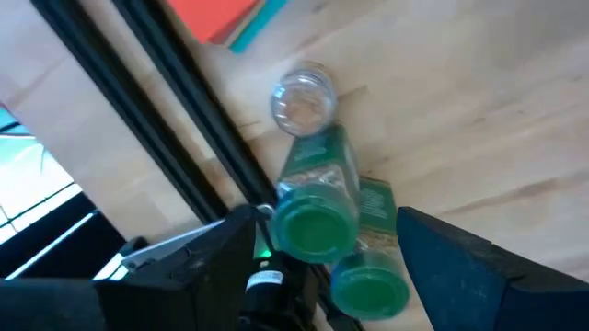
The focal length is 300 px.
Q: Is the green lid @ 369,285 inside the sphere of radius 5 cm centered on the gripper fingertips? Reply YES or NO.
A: NO
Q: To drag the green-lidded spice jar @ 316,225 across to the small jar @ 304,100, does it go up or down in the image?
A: up
